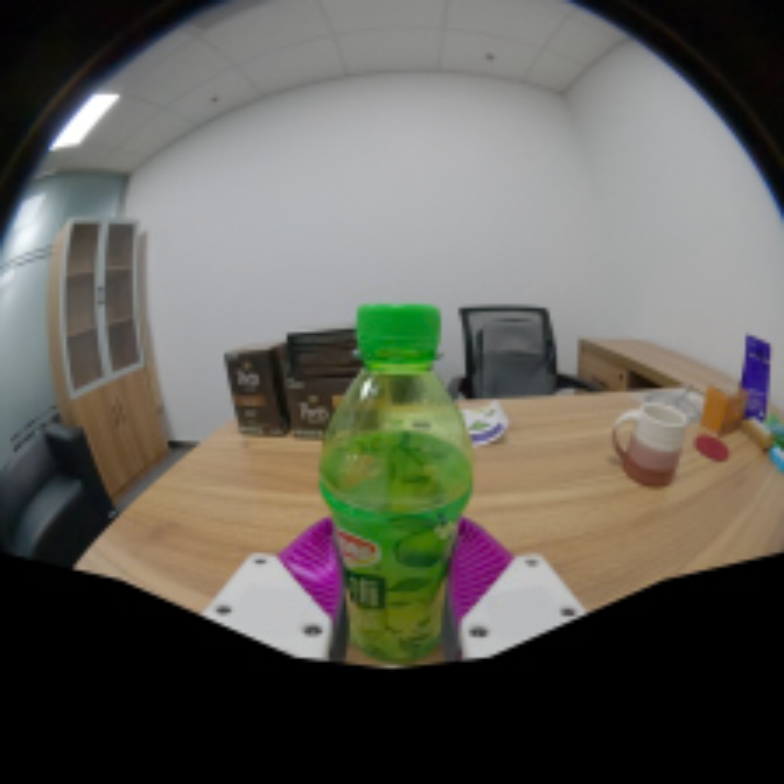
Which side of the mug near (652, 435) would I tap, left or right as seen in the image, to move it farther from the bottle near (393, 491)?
left

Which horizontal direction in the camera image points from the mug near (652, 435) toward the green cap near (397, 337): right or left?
left

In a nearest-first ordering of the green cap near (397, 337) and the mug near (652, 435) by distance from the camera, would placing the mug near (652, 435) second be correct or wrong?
correct

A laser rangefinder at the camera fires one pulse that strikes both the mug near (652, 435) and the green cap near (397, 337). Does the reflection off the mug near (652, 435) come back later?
yes

